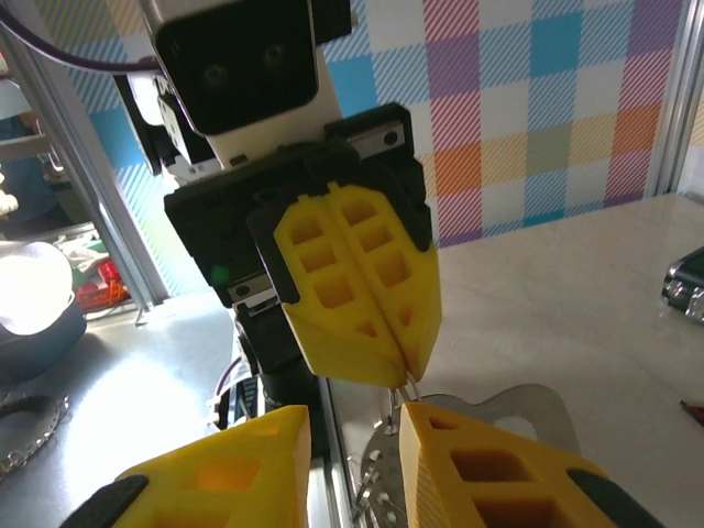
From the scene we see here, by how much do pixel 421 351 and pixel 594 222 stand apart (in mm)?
785

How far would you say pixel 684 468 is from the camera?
1.287ft

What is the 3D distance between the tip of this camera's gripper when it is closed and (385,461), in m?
0.039

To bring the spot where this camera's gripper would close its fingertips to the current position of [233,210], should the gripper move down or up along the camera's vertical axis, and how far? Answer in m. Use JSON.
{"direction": "up", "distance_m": 0.055}

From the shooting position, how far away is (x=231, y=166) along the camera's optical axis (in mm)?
167

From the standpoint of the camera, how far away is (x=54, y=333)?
0.644 meters

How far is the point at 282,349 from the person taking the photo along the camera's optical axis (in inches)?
17.96

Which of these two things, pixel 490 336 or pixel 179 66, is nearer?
pixel 179 66

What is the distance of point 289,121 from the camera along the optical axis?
0.164m

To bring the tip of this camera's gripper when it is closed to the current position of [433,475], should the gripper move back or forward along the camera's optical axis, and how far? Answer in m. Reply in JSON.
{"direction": "back", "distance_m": 0.030}

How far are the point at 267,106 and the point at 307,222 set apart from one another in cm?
3.8

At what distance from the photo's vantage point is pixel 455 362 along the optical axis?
1.802ft

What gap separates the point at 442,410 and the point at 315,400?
458 mm

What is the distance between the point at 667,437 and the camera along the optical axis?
1.374 ft

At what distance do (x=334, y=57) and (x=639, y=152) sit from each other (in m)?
0.619

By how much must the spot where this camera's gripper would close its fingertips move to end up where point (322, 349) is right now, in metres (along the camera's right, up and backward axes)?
(-0.008, 0.011, -0.032)

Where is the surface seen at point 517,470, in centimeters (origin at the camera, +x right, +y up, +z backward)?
(2.7, -3.2, -6.7)

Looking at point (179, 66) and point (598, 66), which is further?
point (598, 66)

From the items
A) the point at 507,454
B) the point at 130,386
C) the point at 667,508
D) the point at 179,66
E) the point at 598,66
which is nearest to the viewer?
the point at 507,454

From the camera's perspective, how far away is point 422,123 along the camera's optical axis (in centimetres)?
72.5

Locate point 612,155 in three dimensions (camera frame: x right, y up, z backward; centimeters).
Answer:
(50.8, 21.1, -82.1)

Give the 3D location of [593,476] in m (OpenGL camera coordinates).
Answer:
(0.036, -0.031, -0.062)

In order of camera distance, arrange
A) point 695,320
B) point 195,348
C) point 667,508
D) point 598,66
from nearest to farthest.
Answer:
point 667,508 < point 695,320 < point 195,348 < point 598,66

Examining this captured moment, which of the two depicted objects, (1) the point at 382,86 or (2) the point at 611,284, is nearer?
(2) the point at 611,284

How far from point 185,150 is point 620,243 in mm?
703

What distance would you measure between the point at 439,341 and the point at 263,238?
1.598 ft

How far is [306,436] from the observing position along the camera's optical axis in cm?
9.0
